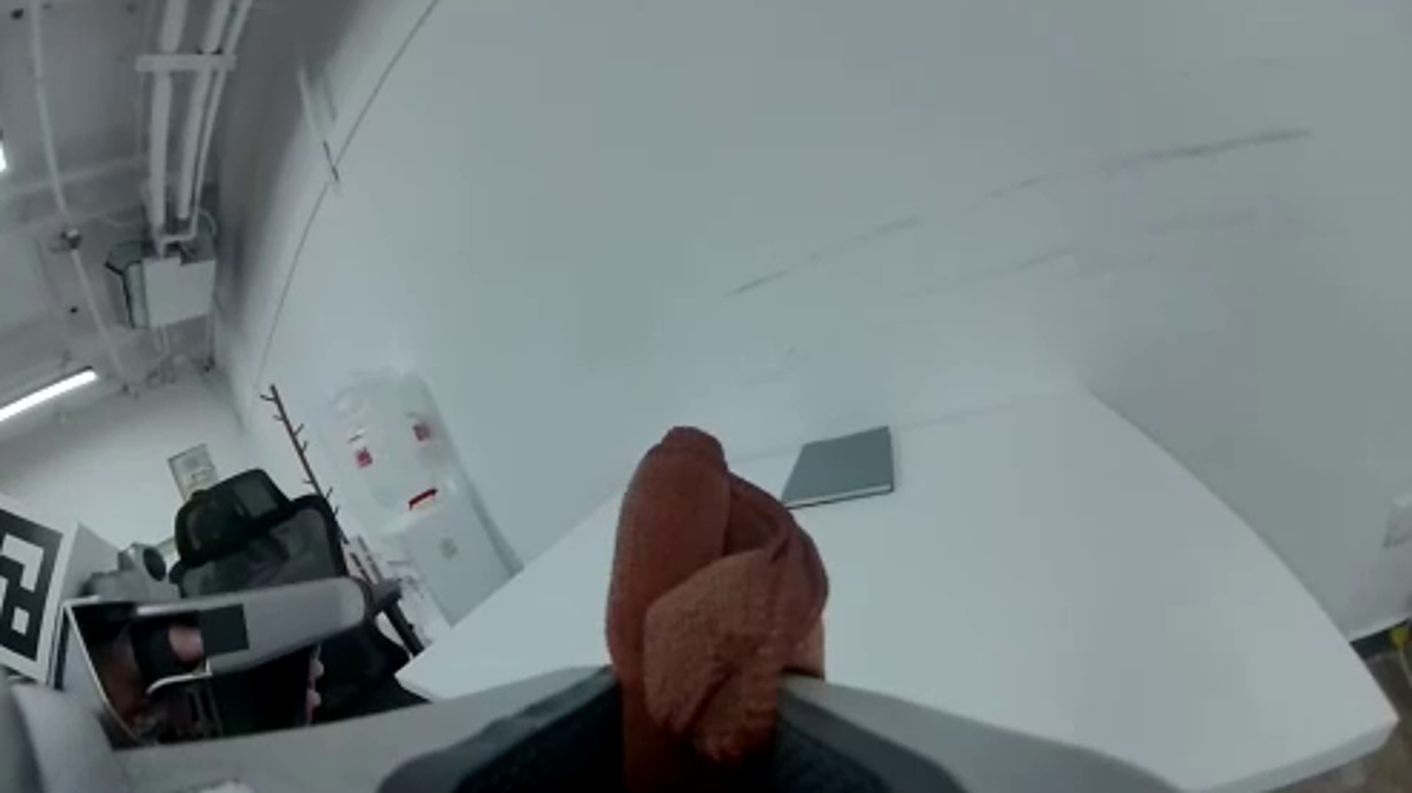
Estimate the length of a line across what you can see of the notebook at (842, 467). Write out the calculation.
True size ≈ 16.8 cm
Edges: (785, 479), (894, 458)
Size in the image = √((894 - 785)² + (479 - 458)²) = 111 px
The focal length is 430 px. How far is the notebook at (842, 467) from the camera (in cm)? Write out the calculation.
Distance = focal length × true size / size in the image = 430 × 16.8 / 111 = 65.1 cm
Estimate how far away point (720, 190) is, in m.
0.691
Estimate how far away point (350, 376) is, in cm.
168.7
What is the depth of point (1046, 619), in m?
0.264
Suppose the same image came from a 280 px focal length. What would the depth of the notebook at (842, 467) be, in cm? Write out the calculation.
Distance = focal length × true size / size in the image = 280 × 16.8 / 111 = 42.4 cm
